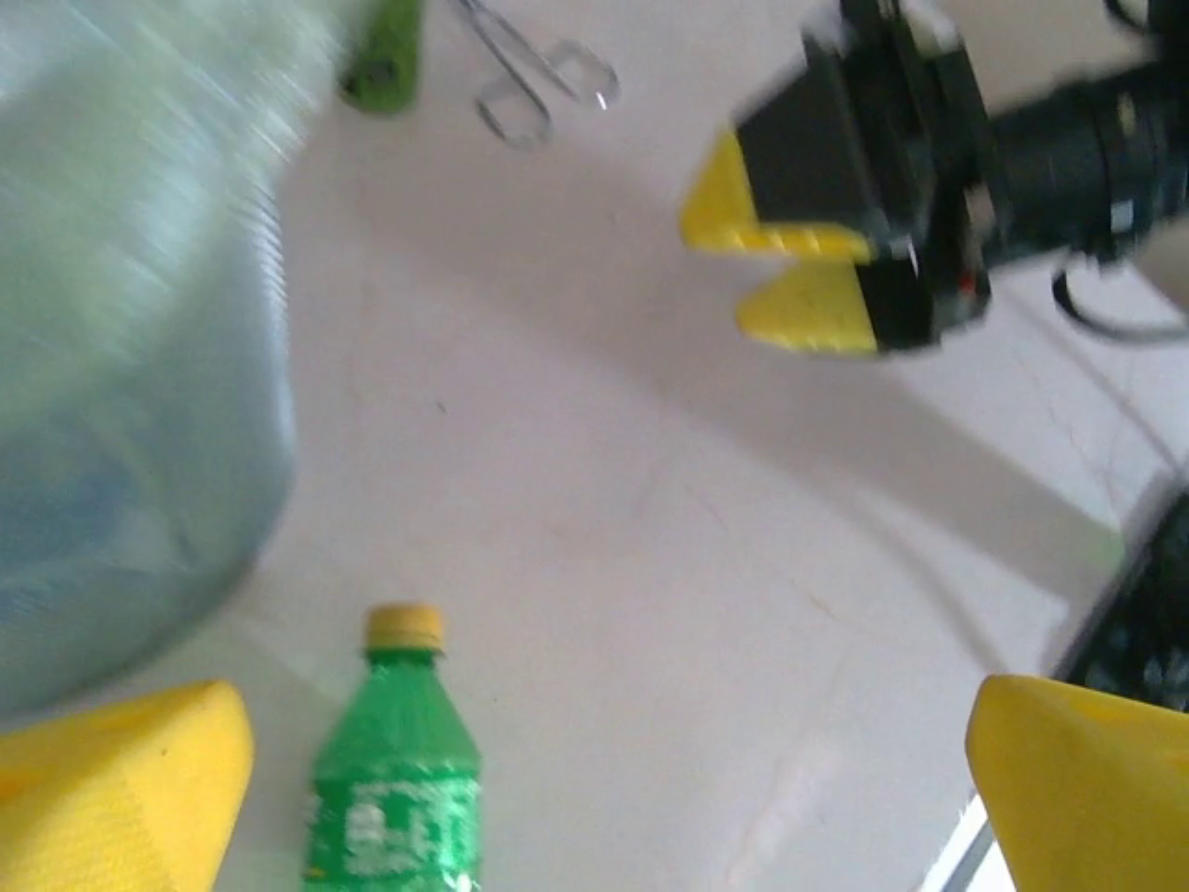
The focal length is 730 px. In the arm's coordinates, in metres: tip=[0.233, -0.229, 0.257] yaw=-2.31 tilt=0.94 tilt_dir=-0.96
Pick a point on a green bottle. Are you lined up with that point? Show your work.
Green bottle: pixel (394, 803)
Where the gripper would land if lowered vertically: (459, 774)
Error right in the picture ≈ -0.021 m
Error up in the picture ≈ -0.010 m
Picture right, in the arm's axes = (cos(yaw), sin(yaw)) = (cos(-2.31), sin(-2.31)) = (-0.674, -0.739)
Picture up, in the arm's axes = (-sin(yaw), cos(yaw)) = (0.739, -0.674)
Move = error right * picture right + error up * picture up = -0.021 * (-0.674, -0.739) + (-0.010) * (0.739, -0.674) = (0.007, 0.022) m
Goal = tip + move = (0.233, -0.229) + (0.007, 0.022) = (0.240, -0.207) m
Distance to move = sqrt(0.007^2 + 0.022^2) = 0.023 m
Lined up (within 0.02 m)? 0.023 >= 0.02, so no
